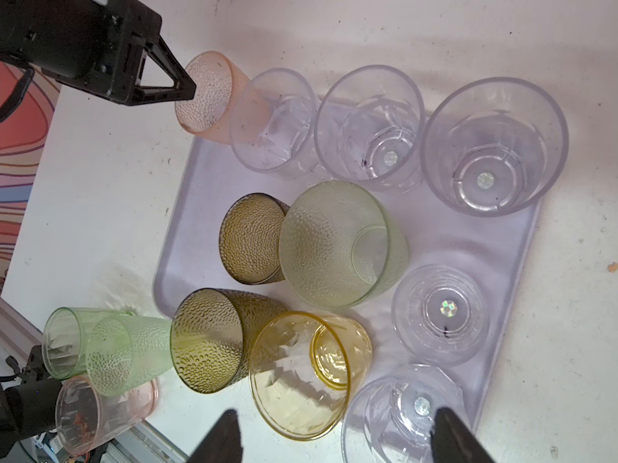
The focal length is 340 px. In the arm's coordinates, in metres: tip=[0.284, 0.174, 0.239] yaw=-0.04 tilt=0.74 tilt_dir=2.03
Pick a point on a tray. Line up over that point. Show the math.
Tray: pixel (468, 242)
Spot straight below the gripper: (429, 338)
Gap right in the picture ≈ 0.035 m
Gap up in the picture ≈ 0.075 m
Picture right, in the arm's axes = (cos(yaw), sin(yaw)) = (cos(-0.04), sin(-0.04)) = (0.999, -0.040)
Picture up, in the arm's axes = (-sin(yaw), cos(yaw)) = (0.040, 0.999)
Move = gap right * picture right + gap up * picture up = 0.035 * (0.999, -0.040) + 0.075 * (0.040, 0.999) = (0.038, 0.074) m
Target = tip + move = (0.284, 0.174) + (0.038, 0.074) = (0.322, 0.248) m
Length of the move = sqrt(0.038^2 + 0.074^2) = 0.083 m
Already lined up (within 0.02 m)? 0.083 >= 0.02, so no
